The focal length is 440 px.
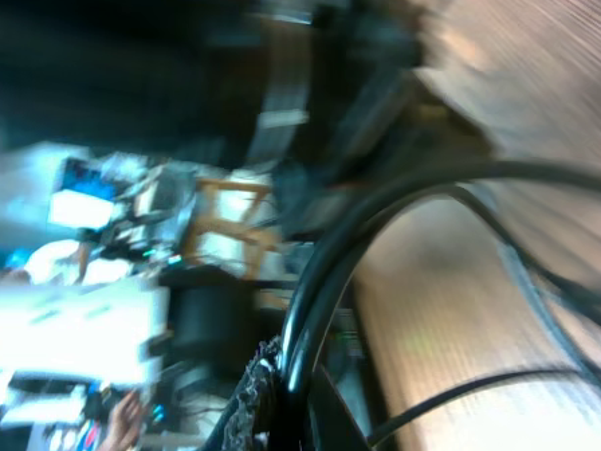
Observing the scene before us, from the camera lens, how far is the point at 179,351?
0.882ft

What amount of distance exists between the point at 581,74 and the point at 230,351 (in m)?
0.255

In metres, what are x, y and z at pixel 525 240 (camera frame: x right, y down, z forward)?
(0.120, 0.008, 0.232)

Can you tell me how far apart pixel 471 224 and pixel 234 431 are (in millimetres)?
236

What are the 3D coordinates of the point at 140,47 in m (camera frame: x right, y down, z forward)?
(-0.043, -0.048, 0.116)

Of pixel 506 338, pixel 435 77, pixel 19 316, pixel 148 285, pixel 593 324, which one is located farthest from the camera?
pixel 435 77

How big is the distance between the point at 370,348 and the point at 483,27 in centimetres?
23.9

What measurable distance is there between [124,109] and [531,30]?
0.242 metres

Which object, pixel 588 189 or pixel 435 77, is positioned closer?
pixel 588 189

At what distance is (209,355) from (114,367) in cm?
5.7

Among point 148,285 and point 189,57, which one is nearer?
point 189,57

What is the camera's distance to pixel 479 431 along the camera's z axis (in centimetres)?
23.5

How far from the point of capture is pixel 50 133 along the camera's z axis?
11.8cm

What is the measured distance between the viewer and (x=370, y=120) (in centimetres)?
14.0

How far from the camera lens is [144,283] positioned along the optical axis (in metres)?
0.286

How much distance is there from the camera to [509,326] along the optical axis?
231 millimetres

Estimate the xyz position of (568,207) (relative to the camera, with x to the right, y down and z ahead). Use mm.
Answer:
(133, -9, 214)

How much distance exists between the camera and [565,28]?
23.4cm

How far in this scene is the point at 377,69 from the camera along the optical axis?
0.134 meters

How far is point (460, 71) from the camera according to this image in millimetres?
299

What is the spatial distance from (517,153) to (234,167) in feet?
0.588

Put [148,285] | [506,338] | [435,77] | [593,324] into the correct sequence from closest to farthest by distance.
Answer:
[593,324]
[506,338]
[148,285]
[435,77]

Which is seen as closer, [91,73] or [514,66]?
[91,73]
